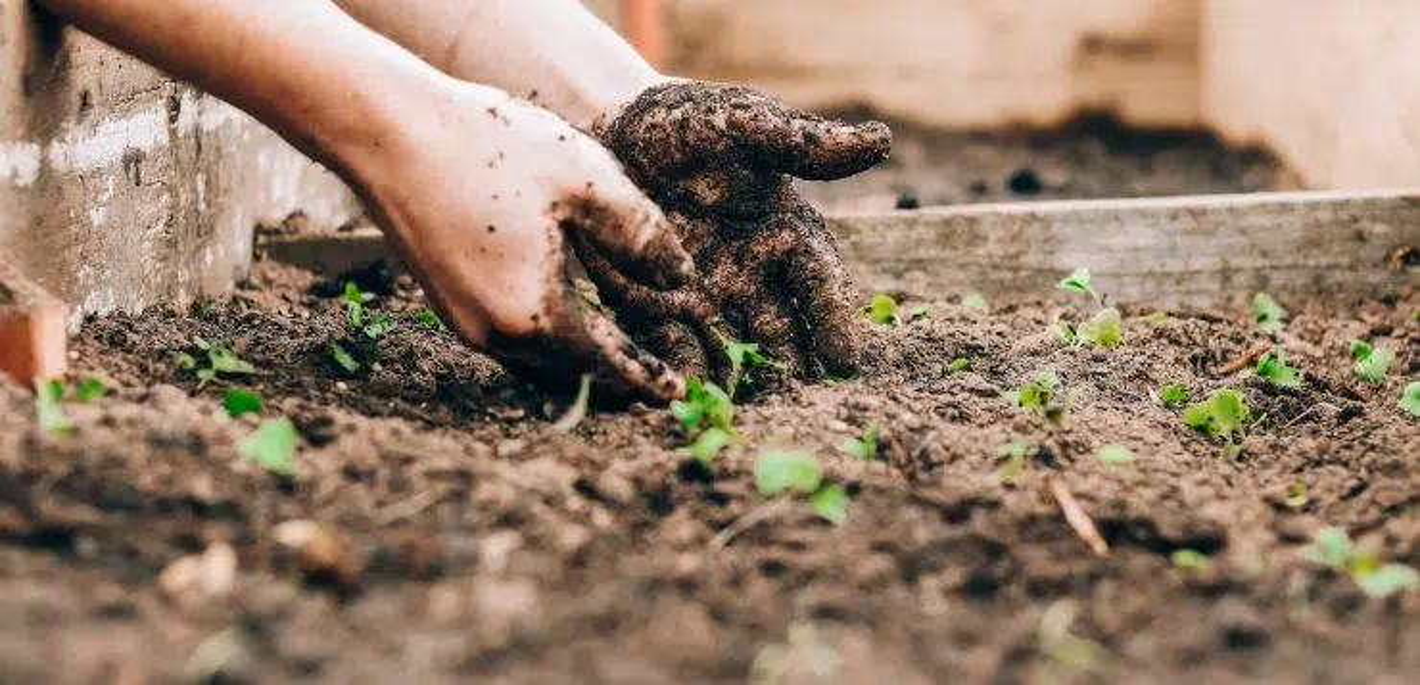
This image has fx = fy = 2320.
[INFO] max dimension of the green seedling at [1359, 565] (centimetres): 4.6
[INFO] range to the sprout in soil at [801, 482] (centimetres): 93.4
